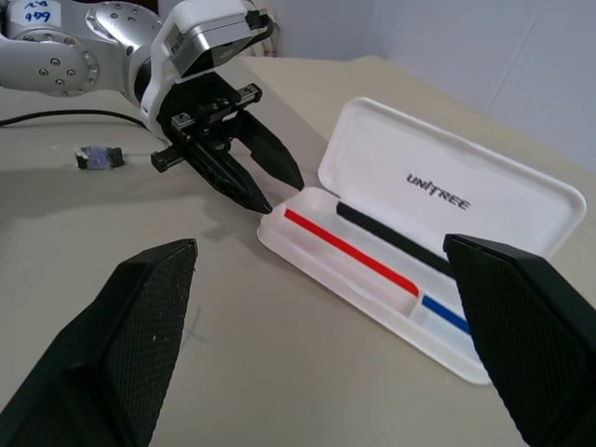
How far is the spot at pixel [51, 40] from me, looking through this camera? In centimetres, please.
25.0
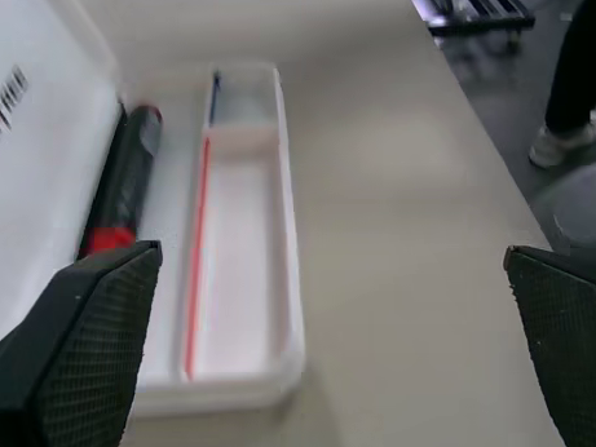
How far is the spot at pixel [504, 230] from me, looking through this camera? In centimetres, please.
21.8
